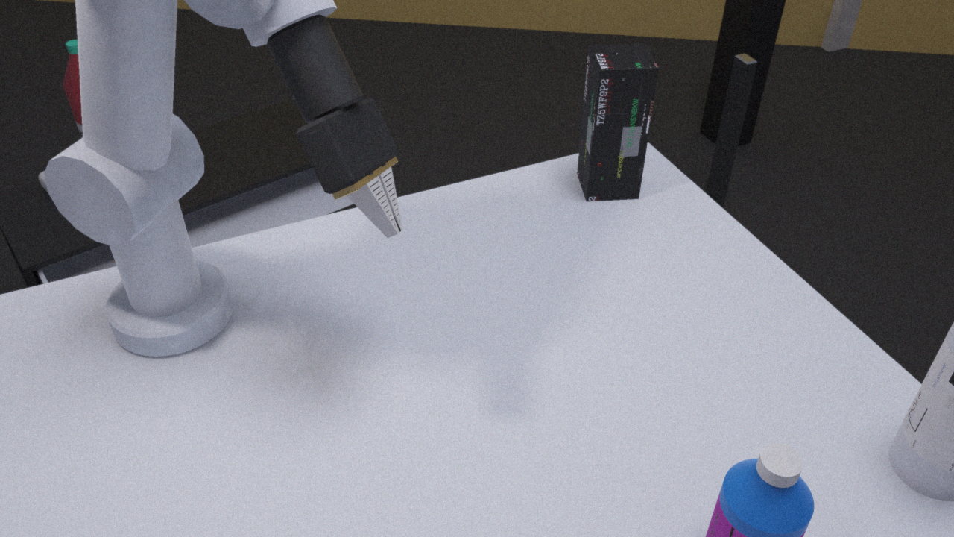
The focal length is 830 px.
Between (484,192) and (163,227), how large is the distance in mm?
437

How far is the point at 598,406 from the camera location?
821 mm

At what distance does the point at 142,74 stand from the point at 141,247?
197 millimetres

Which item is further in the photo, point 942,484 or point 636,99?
point 636,99

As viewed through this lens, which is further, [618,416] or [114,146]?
[618,416]

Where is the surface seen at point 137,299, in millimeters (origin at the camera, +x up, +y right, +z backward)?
(-32, -352, -858)

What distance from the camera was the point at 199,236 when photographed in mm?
1767

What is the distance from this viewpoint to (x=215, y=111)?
2.953 meters

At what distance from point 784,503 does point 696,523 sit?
135mm

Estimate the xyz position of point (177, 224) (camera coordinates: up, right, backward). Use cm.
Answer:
(4.4, -30.0, -82.8)

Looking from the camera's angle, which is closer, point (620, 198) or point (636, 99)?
point (636, 99)

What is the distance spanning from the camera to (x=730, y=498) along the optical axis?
2.036 ft

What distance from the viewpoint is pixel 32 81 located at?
10.258 ft

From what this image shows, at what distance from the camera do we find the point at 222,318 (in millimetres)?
894

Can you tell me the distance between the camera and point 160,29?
26.05 inches

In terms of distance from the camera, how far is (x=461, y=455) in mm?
775

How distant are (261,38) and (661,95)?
2.577m

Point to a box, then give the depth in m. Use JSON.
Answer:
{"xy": [616, 121], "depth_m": 1.013}
